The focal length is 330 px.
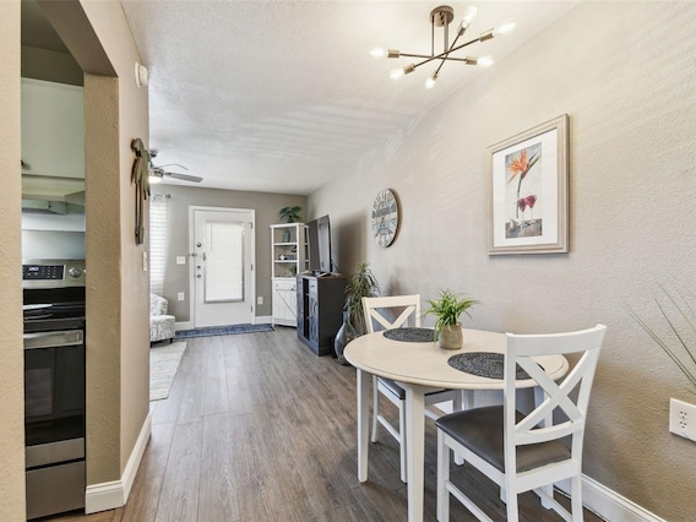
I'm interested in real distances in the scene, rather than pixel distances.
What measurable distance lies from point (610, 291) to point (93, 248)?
2360 millimetres

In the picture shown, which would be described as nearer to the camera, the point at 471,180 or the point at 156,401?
the point at 471,180

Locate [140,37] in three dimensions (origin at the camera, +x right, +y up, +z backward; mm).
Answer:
(-1141, 1235, -1905)

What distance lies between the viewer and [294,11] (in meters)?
1.68

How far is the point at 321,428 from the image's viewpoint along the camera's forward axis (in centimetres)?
233

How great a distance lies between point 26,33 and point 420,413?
8.53 feet

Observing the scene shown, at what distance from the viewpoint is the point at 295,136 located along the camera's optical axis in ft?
11.1

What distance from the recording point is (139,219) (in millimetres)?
1973

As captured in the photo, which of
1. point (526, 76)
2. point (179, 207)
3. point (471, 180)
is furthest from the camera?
point (179, 207)

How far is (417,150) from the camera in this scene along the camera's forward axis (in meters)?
2.89

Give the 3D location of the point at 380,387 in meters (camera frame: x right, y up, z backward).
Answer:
(0.20, -0.76, -2.00)

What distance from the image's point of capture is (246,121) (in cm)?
303

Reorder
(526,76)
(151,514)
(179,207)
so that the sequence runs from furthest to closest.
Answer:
1. (179,207)
2. (526,76)
3. (151,514)

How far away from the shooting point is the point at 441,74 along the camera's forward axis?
2.22 metres

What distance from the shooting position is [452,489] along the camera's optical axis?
4.55 feet

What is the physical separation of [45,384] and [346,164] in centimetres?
357

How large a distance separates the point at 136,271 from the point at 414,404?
65.6 inches

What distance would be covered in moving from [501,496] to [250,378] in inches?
97.0

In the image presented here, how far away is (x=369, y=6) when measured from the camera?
5.37 feet

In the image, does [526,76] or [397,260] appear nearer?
[526,76]

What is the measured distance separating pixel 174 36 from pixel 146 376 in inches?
82.6

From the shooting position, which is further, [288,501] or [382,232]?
[382,232]

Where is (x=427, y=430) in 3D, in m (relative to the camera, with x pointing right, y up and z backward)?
(0.55, -1.17, -2.27)
